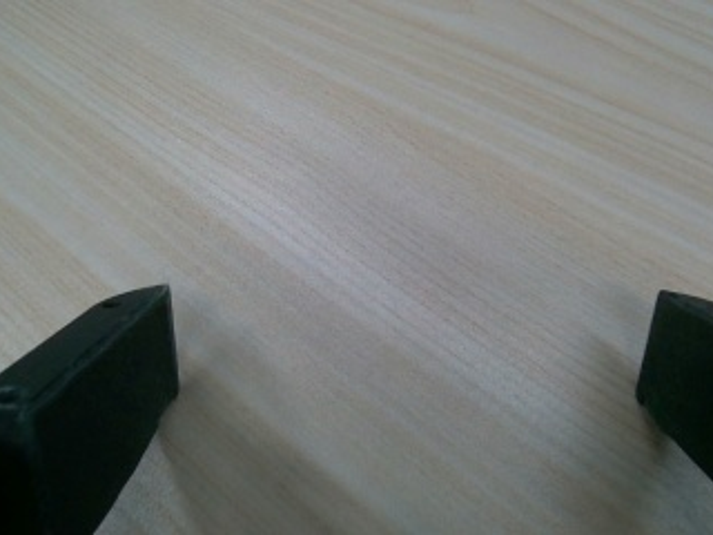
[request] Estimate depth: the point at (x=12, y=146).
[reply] 12.8 centimetres
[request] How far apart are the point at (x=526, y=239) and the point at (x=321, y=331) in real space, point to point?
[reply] 5.3 centimetres
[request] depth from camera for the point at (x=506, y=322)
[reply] 10.5 centimetres
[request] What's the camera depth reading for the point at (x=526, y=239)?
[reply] 11.4 centimetres
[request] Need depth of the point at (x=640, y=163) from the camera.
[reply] 12.4 centimetres
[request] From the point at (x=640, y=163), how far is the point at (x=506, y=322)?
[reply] 5.9 centimetres
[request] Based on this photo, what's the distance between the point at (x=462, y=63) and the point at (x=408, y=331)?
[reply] 8.4 centimetres
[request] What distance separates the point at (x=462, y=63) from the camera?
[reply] 14.1 centimetres
